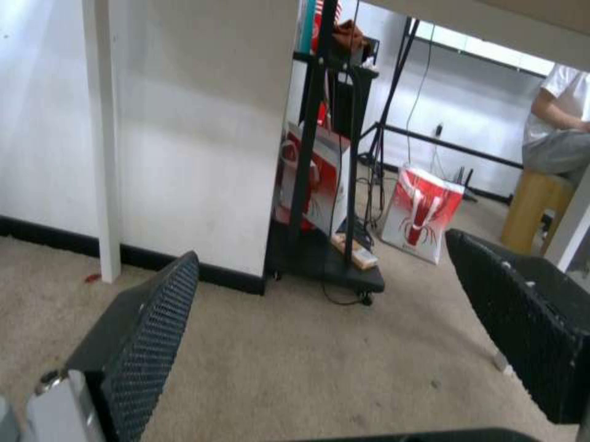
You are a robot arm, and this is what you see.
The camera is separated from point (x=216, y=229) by 90 cm.
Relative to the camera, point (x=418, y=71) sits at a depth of 271 cm.
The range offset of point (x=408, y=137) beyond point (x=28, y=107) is 205 cm.
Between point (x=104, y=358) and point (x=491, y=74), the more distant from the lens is point (x=491, y=74).
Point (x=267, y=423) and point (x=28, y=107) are 87 cm apart.
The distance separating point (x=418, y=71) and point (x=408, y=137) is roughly 44 cm.
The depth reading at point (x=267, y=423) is 63 cm.
